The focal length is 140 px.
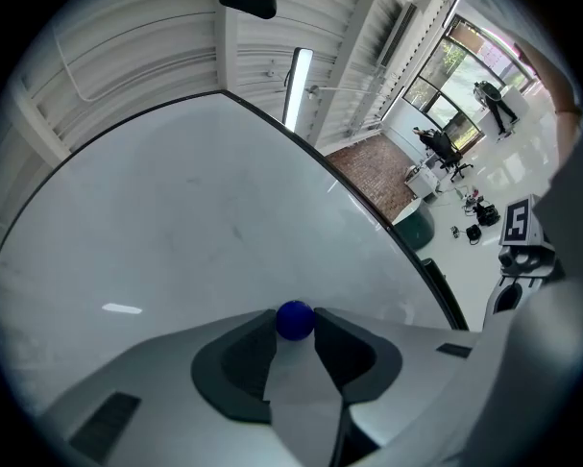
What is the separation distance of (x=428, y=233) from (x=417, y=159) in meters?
4.740

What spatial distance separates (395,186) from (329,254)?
4.987 meters

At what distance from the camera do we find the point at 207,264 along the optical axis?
0.147 m

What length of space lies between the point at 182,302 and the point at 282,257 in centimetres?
12.2

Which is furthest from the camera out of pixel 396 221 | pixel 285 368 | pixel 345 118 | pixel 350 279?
pixel 345 118

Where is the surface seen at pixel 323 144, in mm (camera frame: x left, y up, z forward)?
(-896, 2551, 3732)

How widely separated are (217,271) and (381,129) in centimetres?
785.9

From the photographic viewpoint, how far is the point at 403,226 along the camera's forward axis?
8.471ft

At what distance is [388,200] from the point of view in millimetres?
3449

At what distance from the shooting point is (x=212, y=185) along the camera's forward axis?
18.9 cm

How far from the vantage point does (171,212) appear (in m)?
0.159

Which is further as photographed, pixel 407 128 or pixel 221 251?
pixel 407 128

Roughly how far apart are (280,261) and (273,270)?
0.045 ft

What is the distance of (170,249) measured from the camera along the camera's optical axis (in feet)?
0.466

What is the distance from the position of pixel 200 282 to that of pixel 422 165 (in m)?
6.760

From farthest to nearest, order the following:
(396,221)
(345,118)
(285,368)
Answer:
(345,118)
(396,221)
(285,368)

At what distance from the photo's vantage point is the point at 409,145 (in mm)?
4591

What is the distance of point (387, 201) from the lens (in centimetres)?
342.1

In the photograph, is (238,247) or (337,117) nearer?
(238,247)

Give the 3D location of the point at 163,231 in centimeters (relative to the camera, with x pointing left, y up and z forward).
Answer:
(15.9, 0.3, 14.8)

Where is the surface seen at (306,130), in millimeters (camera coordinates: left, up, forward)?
(-367, 2546, 3129)

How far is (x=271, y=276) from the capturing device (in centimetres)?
15.8

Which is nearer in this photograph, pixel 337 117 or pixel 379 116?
pixel 337 117
